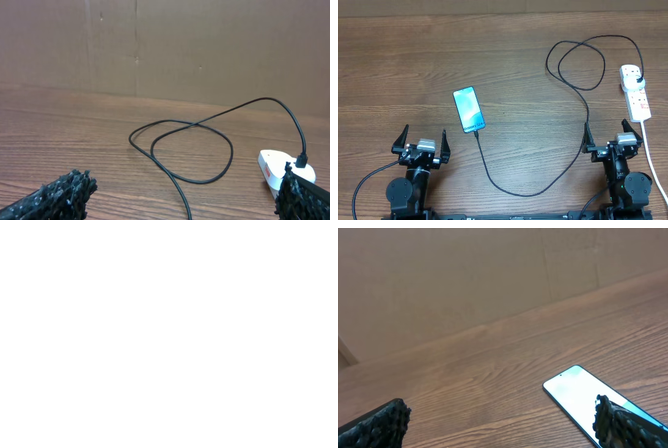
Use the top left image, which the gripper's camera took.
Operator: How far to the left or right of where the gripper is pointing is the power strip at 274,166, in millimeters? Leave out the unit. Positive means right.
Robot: +138
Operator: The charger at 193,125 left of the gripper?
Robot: no
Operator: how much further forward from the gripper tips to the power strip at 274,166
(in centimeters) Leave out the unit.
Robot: 17.3
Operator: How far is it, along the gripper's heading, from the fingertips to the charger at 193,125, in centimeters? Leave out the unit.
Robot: 37.1
